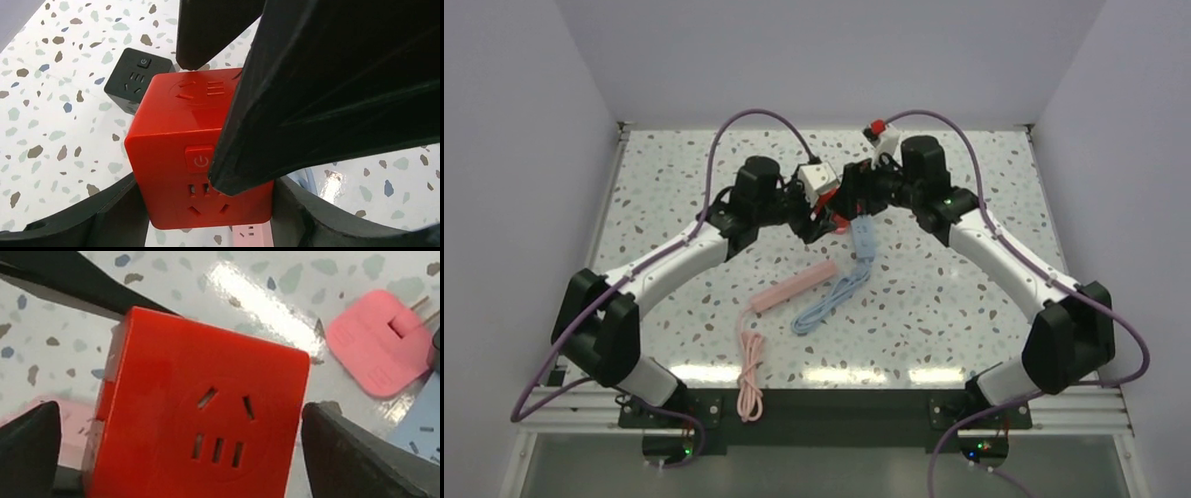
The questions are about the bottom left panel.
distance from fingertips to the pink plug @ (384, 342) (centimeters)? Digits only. 22.5
